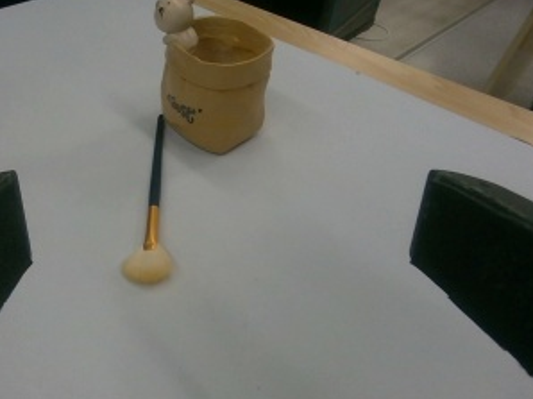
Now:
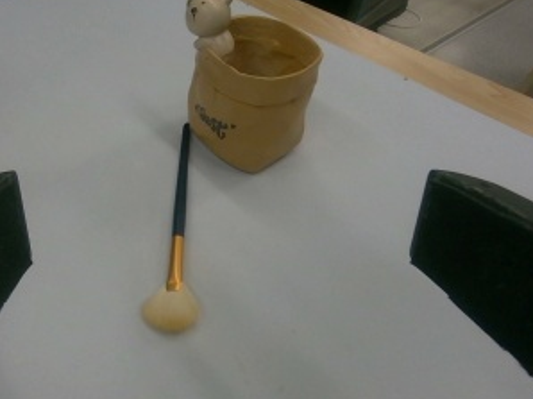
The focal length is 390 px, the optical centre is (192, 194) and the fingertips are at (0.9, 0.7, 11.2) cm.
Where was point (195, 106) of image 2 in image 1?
[167, 96]
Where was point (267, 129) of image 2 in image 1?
[229, 112]
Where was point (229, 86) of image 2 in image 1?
[194, 74]
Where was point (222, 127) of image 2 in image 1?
[191, 113]
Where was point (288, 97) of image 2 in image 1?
[246, 82]
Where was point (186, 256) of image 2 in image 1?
[160, 222]
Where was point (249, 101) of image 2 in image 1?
[212, 86]
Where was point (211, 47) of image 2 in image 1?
[178, 41]
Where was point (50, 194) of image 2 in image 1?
[40, 178]
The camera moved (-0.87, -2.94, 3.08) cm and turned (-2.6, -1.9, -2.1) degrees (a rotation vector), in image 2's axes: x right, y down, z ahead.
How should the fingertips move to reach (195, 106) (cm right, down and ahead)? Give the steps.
Match in image 1: (167, 96)
Lens distortion: small
Corrected for the turn = (167, 96) rotated by (2.6, 1.9, 2.1) degrees = (184, 76)
Disparity in y = 76 - 106 = -30 px
Pixels from centre = 76 - 194 = -118 px
Depth = (focal length × move down - pixels from centre × move ahead) / disparity = (390 × (-2.94) - (-118) × 3.08) / (-30) = (-1146.6 - (-363.44)) / (-30) = -783.16 / (-30) = 26.1 cm
Right of the camera = (x - centre x) × depth / focal length = (195 - 192) × 26.1 / 390 = 0.2 cm
Down from the camera = (y - centre y) × depth / focal length = (106 - 194) × 26.1 / 390 = -5.9 cm
Offset = (right, down, depth) - fingertips = (0.2, -5.9, 26.1) - (0.9, 0.7, 11.2) = (-0.7, -6.6, 14.9) cm
If I closed now, would that point be between the fingertips? no
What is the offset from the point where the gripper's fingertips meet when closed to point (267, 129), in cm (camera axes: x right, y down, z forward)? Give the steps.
Match in image 1: (229, 112)
Lens distortion: small
Corrected for the turn = (229, 112) rotated by (2.6, 1.9, 2.1) degrees = (246, 95)
Disparity in y = 95 - 129 = -34 px
Pixels from centre = 95 - 194 = -99 px
Depth = (focal length × move down - pixels from centre × move ahead) / disparity = (390 × (-2.94) - (-99) × 3.08) / (-34) = (-1146.6 - (-304.92)) / (-34) = -841.68 / (-34) = 24.8 cm
Right of the camera = (x - centre x) × depth / focal length = (267 - 192) × 24.8 / 390 = 4.8 cm
Down from the camera = (y - centre y) × depth / focal length = (129 - 194) × 24.8 / 390 = -4.1 cm
Offset = (right, down, depth) - fingertips = (4.8, -4.1, 24.8) - (0.9, 0.7, 11.2) = (3.9, -4.8, 13.6) cm
If I closed now, would that point be between the fingertips? no
